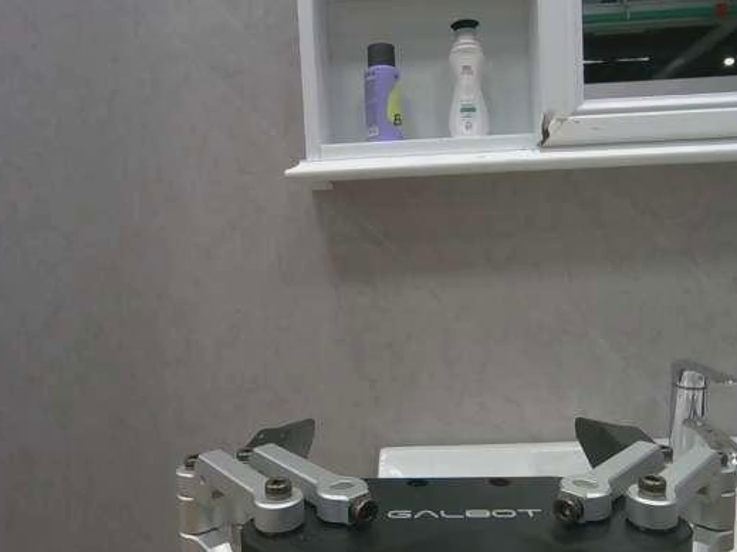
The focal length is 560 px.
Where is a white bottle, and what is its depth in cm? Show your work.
Location: (469, 119)
Edges: (468, 19), (468, 135)
Size in pixels = 135 - 19 = 116 px
Physical size ≈ 14.0 cm
Distance = focal length · physical size / size in pixels = 560 · 14.0 / 116 = 67.6 cm
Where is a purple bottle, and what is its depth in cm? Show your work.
Location: (381, 77)
Edges: (380, 43), (384, 139)
Size in pixels = √((384 - 380)² + (139 - 43)²) = 96 px
Physical size ≈ 11.5 cm
Distance = focal length · physical size / size in pixels = 560 · 11.5 / 96 = 67.1 cm
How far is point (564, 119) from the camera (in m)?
0.632
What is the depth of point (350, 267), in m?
0.778
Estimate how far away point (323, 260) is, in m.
0.781
